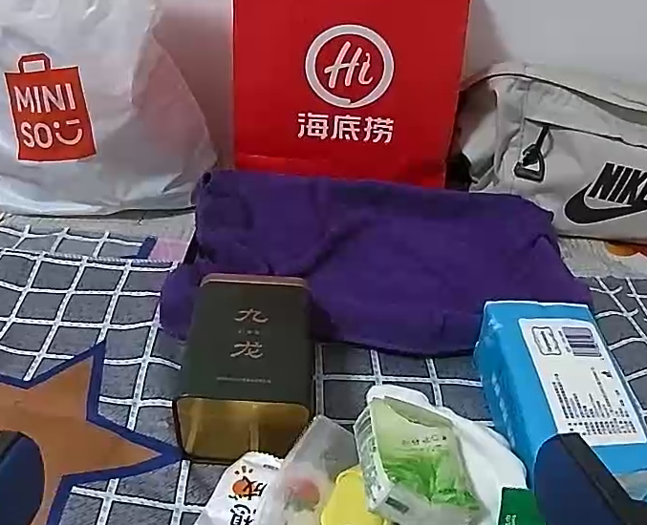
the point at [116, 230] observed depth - 21.8 in
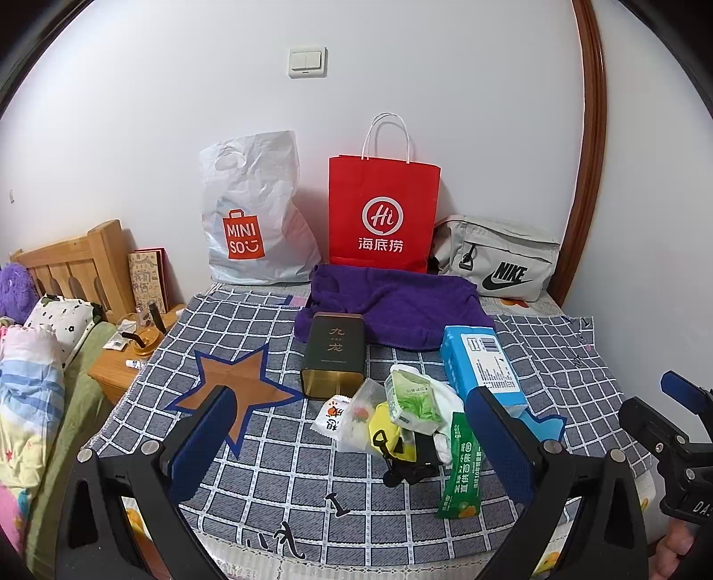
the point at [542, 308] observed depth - 23.5 in
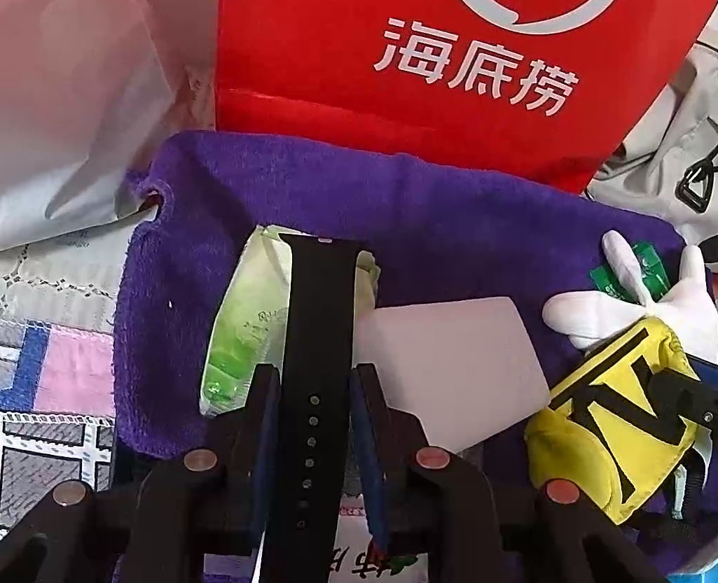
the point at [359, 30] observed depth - 5.8 in
